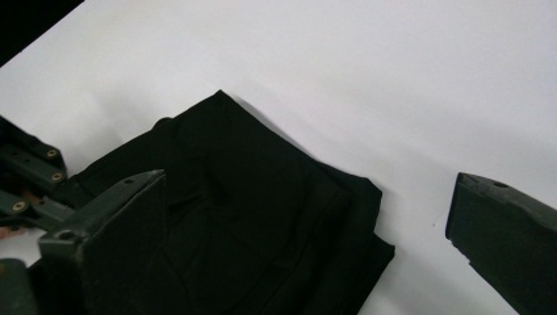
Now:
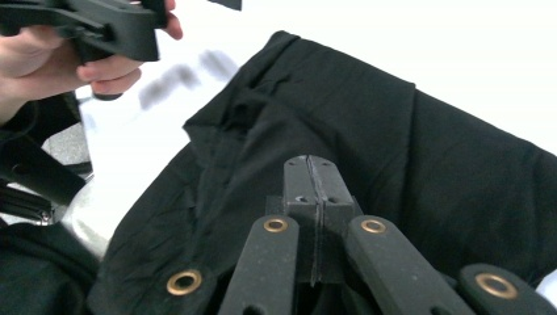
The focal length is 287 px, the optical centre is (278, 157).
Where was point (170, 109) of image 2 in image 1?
hidden
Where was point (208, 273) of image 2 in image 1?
on the gripper
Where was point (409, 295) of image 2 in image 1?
on the gripper
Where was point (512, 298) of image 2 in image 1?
on the gripper
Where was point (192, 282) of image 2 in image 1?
on the gripper
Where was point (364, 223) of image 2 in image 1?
on the gripper
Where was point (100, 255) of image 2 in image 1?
out of view
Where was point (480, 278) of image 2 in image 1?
on the gripper
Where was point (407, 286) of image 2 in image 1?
on the gripper
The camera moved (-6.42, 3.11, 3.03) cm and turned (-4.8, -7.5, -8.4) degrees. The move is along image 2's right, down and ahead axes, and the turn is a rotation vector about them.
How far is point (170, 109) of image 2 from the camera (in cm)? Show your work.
Same point in image 1: hidden, so can't triangulate
Estimated depth ≈ 25.6 cm
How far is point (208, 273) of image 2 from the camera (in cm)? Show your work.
Same point in image 1: it moves with the camera, so can't triangulate
Estimated depth ≈ 5.7 cm
